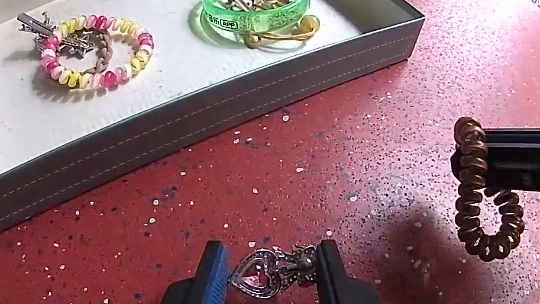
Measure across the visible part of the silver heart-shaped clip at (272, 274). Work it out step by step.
True size ~ 1.7 cm
Opposite edges: (271, 248), (274, 297)
Apparent size = sqrt((274 - 271)**2 + (297 - 248)**2) = 49 px
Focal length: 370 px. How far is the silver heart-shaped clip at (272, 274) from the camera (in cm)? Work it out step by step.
Distance from the camera = focal length * true size / apparent size = 370 * 1.7 / 49 = 12.8 cm
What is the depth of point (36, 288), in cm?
13.0
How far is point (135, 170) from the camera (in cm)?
17.1
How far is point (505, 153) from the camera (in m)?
0.123
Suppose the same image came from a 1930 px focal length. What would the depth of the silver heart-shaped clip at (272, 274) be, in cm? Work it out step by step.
Distance from the camera = focal length * true size / apparent size = 1930 * 1.7 / 49 = 67.0 cm
